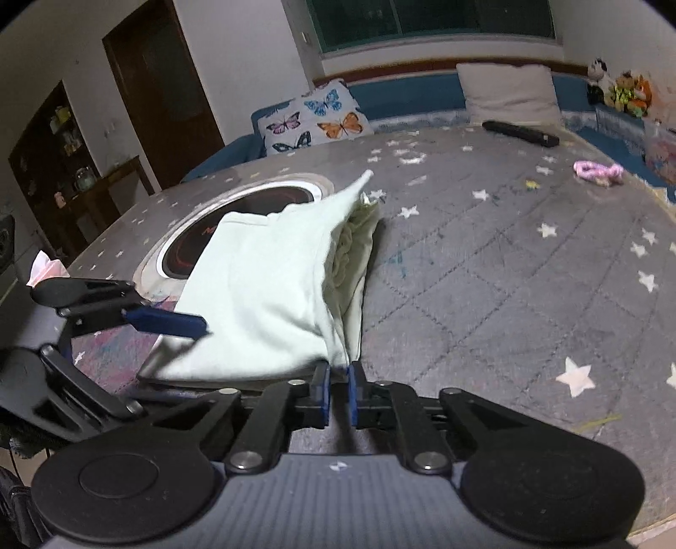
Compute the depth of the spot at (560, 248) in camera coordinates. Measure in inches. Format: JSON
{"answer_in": 8.8}
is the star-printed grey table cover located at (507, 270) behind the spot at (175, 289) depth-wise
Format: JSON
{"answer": false}
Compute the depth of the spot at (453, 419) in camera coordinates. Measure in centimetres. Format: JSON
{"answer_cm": 7.5}
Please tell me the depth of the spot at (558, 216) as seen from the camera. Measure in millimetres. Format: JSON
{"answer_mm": 258}
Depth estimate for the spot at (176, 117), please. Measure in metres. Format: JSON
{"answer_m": 2.235}
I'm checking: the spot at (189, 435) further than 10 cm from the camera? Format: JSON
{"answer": false}
